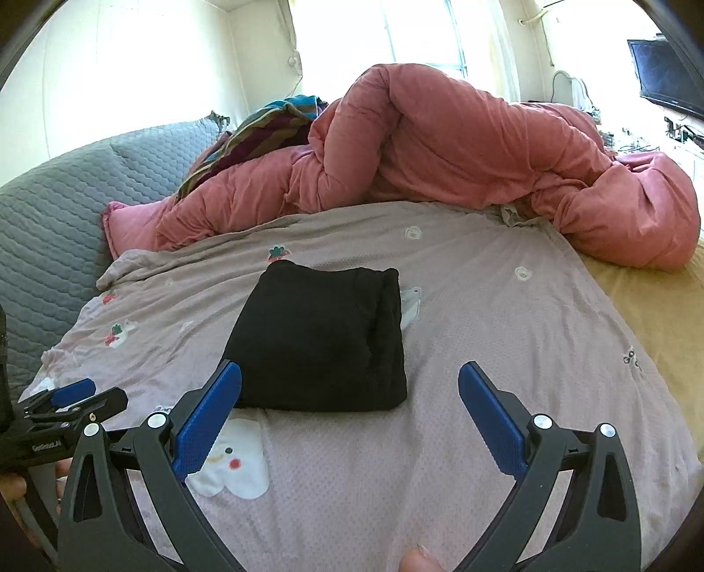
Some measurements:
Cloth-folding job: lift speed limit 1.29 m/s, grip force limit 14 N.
**Question:** Between the point at column 354, row 179 and the point at column 363, row 301, which is at greater depth?
**Answer:** The point at column 354, row 179

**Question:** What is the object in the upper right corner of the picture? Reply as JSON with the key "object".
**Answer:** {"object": "flat black screen"}

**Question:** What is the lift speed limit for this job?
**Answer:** The lift speed limit is 1.29 m/s.

**Question:** From this vantage point, how far off is the point at column 328, row 331? [m]
**Answer:** 0.270 m

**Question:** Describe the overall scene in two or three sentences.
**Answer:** A bed with a pale patterned sheet has a folded black cloth lying on it, with a bunched-up pink comforter along the far side. A bright window is behind the bed, and a dark screen is at the upper right. Black gripper jaws with blue pads reach in from the bottom of the view.

**Question:** How much distance separates the camera from the bed at pixel column 477, row 293? [m]
**Answer:** 0.346 m

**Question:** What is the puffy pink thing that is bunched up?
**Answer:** A comforter

**Question:** Quick one: depth of the point at column 311, row 281? [m]
**Answer:** 0.373 m

